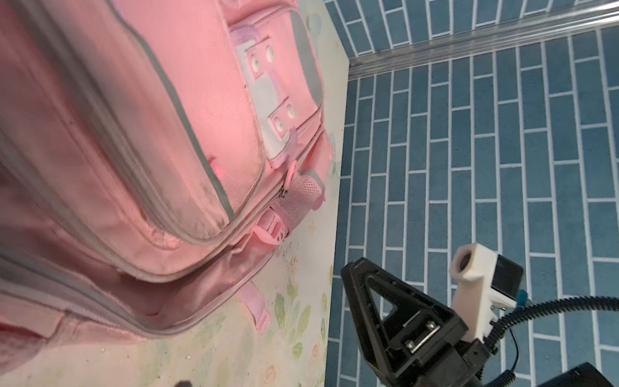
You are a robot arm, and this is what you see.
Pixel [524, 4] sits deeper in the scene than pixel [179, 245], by 0.407 m.
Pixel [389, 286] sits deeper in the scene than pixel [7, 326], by 0.104 m.
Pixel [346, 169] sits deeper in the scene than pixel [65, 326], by 0.577 m.
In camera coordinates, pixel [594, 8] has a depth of 0.576 m.
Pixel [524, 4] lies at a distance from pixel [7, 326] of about 0.811 m.
